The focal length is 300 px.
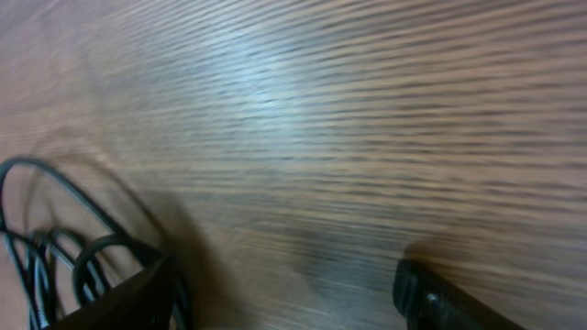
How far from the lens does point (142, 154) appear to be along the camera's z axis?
0.495 ft

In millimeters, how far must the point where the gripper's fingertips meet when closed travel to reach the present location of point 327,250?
21

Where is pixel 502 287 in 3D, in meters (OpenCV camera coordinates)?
(0.061, 0.036, 0.085)

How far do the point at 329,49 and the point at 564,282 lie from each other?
0.092 meters

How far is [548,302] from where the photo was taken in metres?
0.081

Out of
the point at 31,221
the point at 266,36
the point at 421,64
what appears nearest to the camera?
the point at 421,64

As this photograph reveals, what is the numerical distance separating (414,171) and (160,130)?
0.114 meters

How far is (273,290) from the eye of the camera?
0.417 feet

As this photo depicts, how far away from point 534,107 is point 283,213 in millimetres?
84

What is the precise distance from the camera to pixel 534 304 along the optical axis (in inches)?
3.24

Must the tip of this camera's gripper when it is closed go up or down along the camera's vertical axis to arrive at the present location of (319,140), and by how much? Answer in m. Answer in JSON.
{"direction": "up", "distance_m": 0.043}

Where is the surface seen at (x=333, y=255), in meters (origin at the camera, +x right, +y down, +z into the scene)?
(0.016, 0.034, 0.110)

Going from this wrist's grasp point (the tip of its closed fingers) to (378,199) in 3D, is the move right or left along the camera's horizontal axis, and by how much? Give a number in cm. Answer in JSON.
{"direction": "right", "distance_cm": 2.9}

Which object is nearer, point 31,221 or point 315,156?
point 315,156

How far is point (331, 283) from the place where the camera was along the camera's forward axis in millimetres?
113

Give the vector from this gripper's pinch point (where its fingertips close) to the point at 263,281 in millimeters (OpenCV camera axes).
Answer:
(-12, 16, 34)

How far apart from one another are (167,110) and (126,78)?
3.1 cm

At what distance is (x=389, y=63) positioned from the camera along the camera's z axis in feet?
0.287

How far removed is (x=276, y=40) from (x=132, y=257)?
148mm

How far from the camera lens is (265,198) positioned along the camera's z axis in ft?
0.391

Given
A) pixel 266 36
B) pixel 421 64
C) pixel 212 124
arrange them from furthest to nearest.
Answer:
1. pixel 212 124
2. pixel 266 36
3. pixel 421 64

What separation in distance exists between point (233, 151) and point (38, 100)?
6.30 inches

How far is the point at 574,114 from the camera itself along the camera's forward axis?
71 millimetres

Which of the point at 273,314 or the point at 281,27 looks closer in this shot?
the point at 281,27

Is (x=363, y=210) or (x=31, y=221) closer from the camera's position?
(x=363, y=210)

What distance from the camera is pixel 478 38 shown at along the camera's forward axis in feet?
0.250

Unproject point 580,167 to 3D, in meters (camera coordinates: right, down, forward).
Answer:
(0.071, 0.001, 0.072)
